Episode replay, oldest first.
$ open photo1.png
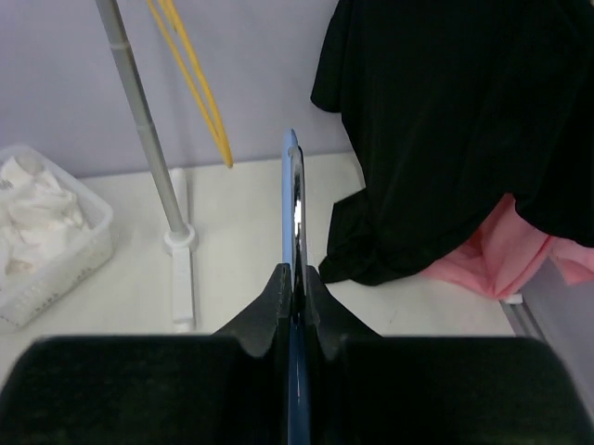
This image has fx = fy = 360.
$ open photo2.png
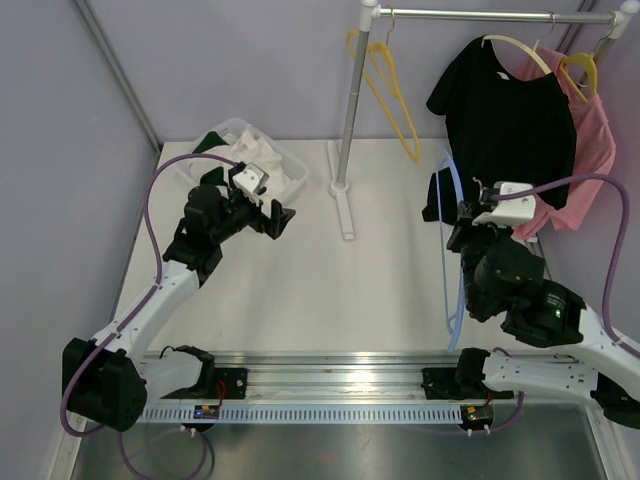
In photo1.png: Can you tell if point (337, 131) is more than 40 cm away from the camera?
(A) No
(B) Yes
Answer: (B)
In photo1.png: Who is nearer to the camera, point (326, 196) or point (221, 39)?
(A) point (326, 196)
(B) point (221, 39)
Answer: (B)
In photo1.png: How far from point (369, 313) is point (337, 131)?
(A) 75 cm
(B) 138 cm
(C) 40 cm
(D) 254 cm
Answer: (C)
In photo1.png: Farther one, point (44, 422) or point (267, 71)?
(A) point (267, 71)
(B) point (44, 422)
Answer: (A)
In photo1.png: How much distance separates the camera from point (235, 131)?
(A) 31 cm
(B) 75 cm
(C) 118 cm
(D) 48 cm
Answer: (B)
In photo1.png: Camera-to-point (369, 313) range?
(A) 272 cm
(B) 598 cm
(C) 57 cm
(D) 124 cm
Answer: (C)
